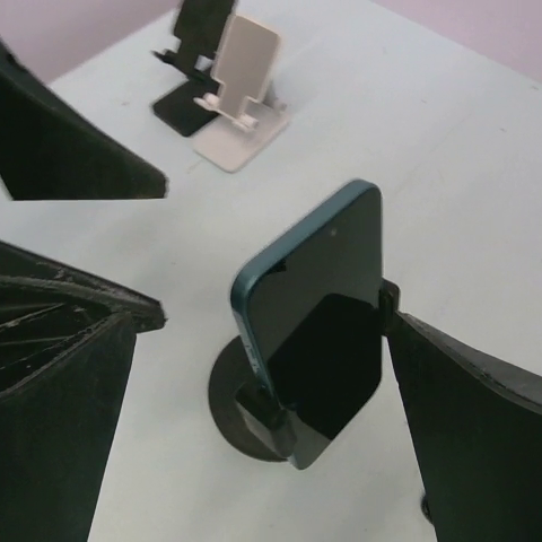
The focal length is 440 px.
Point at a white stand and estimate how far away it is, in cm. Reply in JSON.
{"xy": [221, 146], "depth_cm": 50.3}
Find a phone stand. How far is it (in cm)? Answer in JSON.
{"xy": [202, 19], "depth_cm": 46.0}
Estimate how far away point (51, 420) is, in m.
0.093
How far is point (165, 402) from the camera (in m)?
0.374
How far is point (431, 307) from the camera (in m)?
0.408
